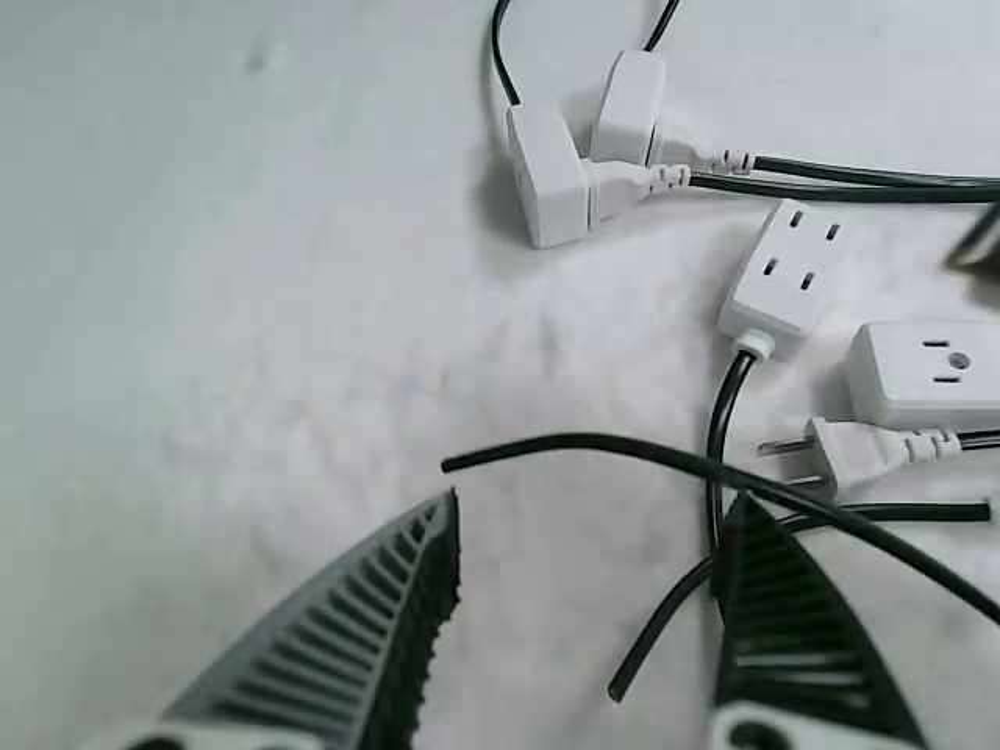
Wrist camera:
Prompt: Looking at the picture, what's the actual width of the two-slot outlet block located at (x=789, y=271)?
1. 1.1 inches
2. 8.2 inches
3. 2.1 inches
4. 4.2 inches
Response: 1. 1.1 inches

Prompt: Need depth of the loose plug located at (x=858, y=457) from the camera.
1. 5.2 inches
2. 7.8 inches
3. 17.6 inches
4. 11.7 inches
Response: 2. 7.8 inches

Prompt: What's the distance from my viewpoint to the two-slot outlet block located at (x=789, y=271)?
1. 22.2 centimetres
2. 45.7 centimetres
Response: 1. 22.2 centimetres

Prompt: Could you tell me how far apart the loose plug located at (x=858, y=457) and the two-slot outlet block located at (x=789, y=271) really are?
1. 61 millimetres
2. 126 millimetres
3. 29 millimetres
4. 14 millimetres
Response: 1. 61 millimetres

